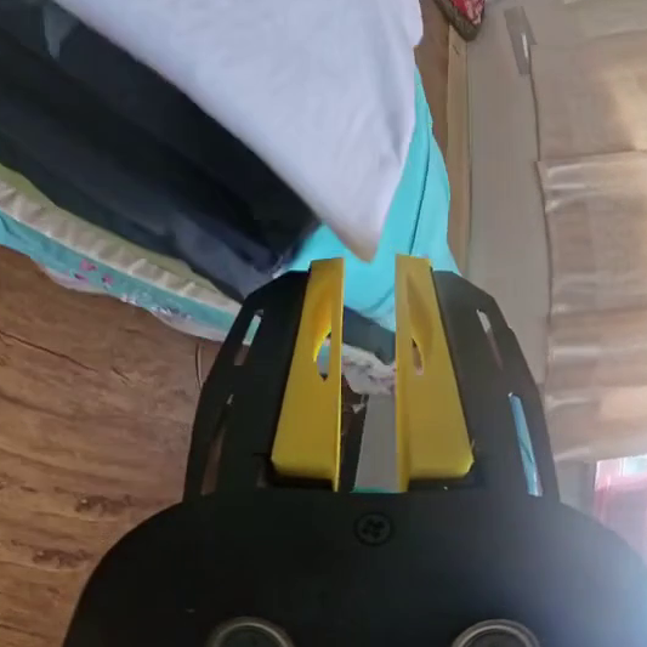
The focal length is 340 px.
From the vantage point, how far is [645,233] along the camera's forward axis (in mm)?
651

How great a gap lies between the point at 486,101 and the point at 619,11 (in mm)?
1023

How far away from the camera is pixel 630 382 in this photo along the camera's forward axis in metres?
0.633

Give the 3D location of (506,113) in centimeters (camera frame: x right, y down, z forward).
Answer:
(72.1, -82.5, 105.3)

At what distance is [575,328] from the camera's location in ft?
2.455

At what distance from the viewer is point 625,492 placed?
0.673 meters

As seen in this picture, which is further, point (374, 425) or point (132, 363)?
point (374, 425)

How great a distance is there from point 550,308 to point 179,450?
3.973ft

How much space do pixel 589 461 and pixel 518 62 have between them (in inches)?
63.37

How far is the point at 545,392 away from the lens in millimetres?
783

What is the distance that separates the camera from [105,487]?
2.873 ft

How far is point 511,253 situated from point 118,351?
4.019 ft

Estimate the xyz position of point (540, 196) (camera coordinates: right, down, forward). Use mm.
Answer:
(701, -398, 901)

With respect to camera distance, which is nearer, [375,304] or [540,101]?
[375,304]

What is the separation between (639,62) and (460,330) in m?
1.659

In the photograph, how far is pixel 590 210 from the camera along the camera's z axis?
766 millimetres

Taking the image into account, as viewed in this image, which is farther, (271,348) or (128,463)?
(128,463)

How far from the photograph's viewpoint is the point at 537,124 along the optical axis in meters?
0.956

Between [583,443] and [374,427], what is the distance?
2.469ft

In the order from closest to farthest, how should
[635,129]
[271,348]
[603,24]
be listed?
[271,348]
[635,129]
[603,24]

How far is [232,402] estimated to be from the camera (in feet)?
0.254

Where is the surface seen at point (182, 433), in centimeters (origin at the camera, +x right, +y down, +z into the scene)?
(-46.0, 36.4, 105.4)

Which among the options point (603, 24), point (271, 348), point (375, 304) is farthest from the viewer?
point (603, 24)
